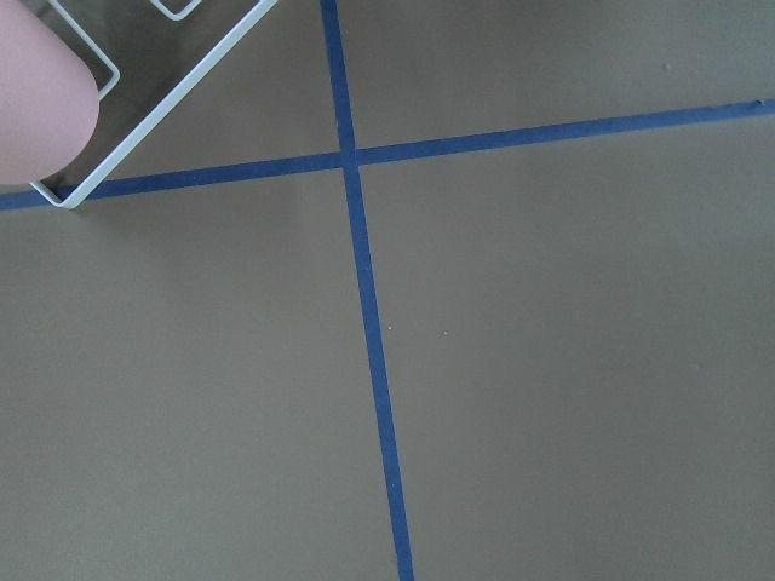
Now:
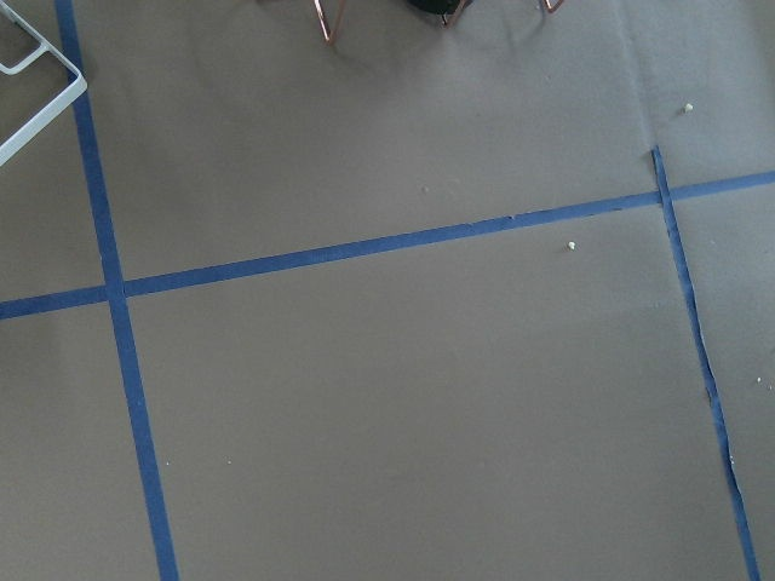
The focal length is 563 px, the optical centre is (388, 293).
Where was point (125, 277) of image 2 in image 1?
[358, 145]
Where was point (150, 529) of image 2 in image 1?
[371, 386]
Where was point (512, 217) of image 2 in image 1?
[762, 102]
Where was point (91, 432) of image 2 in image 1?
[323, 291]
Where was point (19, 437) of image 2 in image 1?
[263, 289]
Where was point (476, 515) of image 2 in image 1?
[686, 416]
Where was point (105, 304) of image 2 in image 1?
[340, 170]
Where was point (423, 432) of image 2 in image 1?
[638, 327]
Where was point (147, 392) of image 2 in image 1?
[373, 259]
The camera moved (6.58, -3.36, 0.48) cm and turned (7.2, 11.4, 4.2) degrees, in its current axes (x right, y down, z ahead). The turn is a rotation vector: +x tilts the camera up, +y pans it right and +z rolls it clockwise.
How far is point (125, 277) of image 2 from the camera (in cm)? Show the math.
Same point in image 1: (358, 145)
Lens distortion: small
With the camera's turn undone = (358, 145) rotated by (-7.2, -11.4, -4.2) degrees = (237, 222)
Parallax in x = 237 - 125 = 112 px
Pixels from centre = 237 - 388 = -151 px
Depth = (focal length * move right - pixels from centre * move ahead) / parallax = (563 * 6.58 - (-151) * 0.48) / 112 = (3704.54 - (-72.48)) / 112 = 3777.02 / 112 = 33.7 cm
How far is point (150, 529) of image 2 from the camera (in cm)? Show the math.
Same point in image 1: (371, 386)
Lens distortion: small
With the camera's turn undone = (371, 386) rotated by (-7.2, -11.4, -4.2) degrees = (264, 470)
Parallax in x = 264 - 150 = 114 px
Pixels from centre = 264 - 388 = -124 px
Depth = (focal length * move right - pixels from centre * move ahead) / parallax = (563 * 6.58 - (-124) * 0.48) / 114 = (3704.54 - (-59.52)) / 114 = 3764.06 / 114 = 33.0 cm
